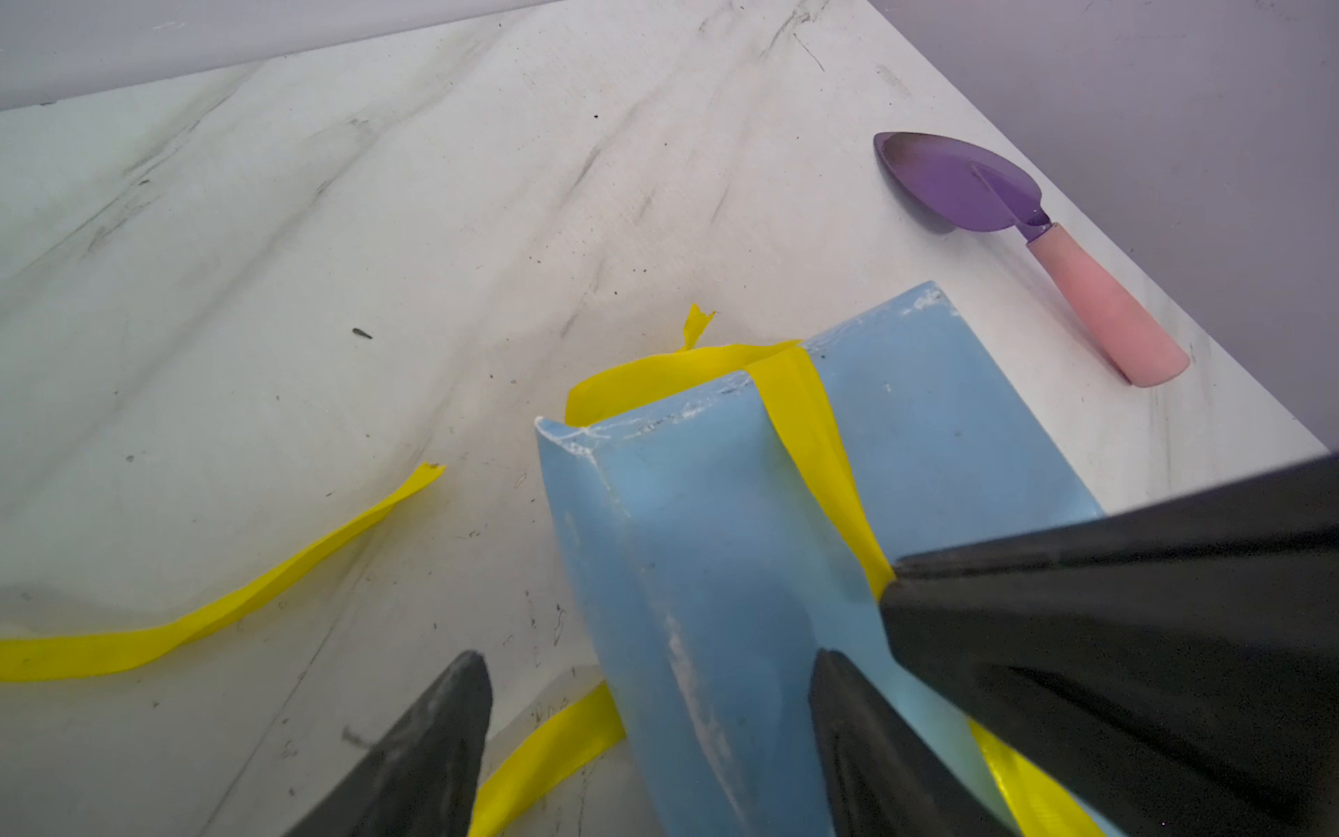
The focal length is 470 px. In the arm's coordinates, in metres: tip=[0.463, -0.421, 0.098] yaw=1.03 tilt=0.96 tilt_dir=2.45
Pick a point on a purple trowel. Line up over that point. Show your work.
Purple trowel: pixel (959, 178)
Where the gripper would land: (659, 678)
Gap right in the picture ~ 0.191 m
Gap up in the picture ~ 0.244 m
Picture right, in the arm's axes = (cos(yaw), sin(yaw)) = (cos(1.03), sin(1.03)) = (0.515, 0.857)
Picture up, in the arm's axes = (-sin(yaw), cos(yaw)) = (-0.857, 0.515)
Move = gap right * picture right + gap up * picture up = 0.191 * (0.515, 0.857) + 0.244 * (-0.857, 0.515) = (-0.111, 0.289) m
New position = tip + move = (0.463, -0.421) + (-0.111, 0.289) = (0.352, -0.132) m
Length of the move = sqrt((-0.111)**2 + 0.289**2) = 0.310 m
Lined up to begin with (within 0.02 m)? 0.310 >= 0.02, so no
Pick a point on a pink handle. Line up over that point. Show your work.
Pink handle: pixel (1137, 344)
Where the gripper would land: (659, 678)
Gap right in the picture ~ 0.284 m
Gap up in the picture ~ 0.153 m
Picture right, in the arm's axes = (cos(yaw), sin(yaw)) = (cos(1.03), sin(1.03)) = (0.515, 0.857)
Picture up, in the arm's axes = (-sin(yaw), cos(yaw)) = (-0.857, 0.515)
Move = gap right * picture right + gap up * picture up = 0.284 * (0.515, 0.857) + 0.153 * (-0.857, 0.515) = (0.015, 0.322) m
New position = tip + move = (0.463, -0.421) + (0.015, 0.322) = (0.478, -0.099) m
Length of the move = sqrt(0.015**2 + 0.322**2) = 0.322 m
Lined up to begin with (within 0.02 m)? 0.322 >= 0.02, so no
